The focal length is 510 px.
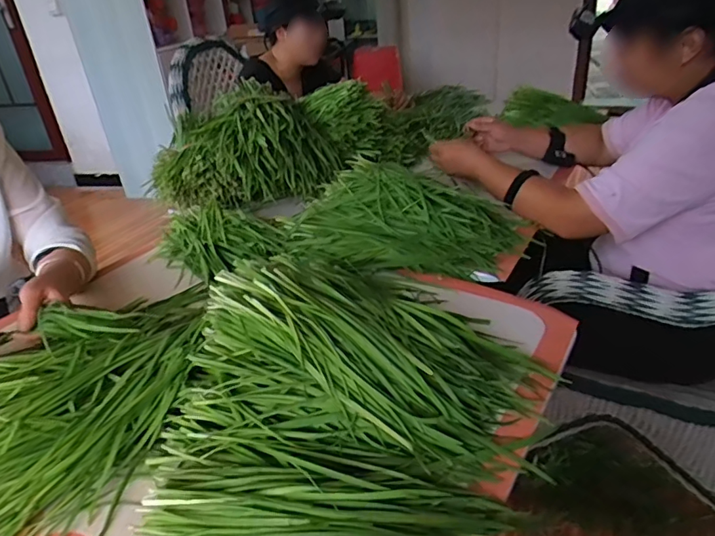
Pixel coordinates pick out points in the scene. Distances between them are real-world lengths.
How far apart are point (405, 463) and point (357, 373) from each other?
101mm

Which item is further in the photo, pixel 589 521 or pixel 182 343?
pixel 589 521

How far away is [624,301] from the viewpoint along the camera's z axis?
3.040 feet

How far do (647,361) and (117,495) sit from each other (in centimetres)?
98.4

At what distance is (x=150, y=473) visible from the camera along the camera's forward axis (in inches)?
20.74

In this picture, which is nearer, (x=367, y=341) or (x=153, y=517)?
(x=153, y=517)

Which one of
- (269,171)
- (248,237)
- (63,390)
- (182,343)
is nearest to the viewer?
(63,390)

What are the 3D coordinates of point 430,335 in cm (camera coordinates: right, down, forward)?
(8.4, 7.8, 58.8)

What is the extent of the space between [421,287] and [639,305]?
439 mm

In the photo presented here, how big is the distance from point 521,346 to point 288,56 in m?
1.305

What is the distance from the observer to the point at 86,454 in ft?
1.703

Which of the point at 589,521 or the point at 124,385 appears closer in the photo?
the point at 124,385

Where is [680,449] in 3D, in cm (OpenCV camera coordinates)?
(66.2, 37.3, 105.0)

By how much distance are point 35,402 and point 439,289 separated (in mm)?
530

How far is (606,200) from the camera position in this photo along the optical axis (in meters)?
0.901

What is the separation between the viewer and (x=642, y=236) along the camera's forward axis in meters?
0.961

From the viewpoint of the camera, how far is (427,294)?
2.534 ft

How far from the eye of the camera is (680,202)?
87.5 cm

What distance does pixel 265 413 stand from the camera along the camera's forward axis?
0.547 meters

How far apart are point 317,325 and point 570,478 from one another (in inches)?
40.95

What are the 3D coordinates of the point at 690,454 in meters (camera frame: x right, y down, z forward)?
(0.679, 0.381, 1.045)

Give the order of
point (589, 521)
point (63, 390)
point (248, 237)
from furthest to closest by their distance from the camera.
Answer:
point (589, 521) > point (248, 237) > point (63, 390)

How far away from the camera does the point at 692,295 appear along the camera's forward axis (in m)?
0.925
